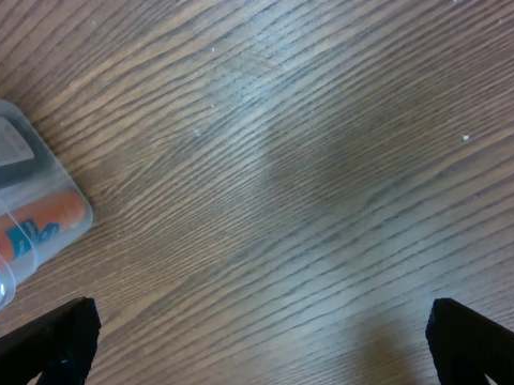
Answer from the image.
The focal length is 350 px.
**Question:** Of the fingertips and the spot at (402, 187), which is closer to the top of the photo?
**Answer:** The spot at (402, 187) is closer to the top edge than the fingertips.

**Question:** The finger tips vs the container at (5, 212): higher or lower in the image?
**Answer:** In the image, the finger tips appear lower than the container at (5, 212).

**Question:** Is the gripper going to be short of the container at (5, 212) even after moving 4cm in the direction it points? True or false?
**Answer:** True

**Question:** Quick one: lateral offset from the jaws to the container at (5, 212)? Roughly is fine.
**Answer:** It's 14cm to the left.

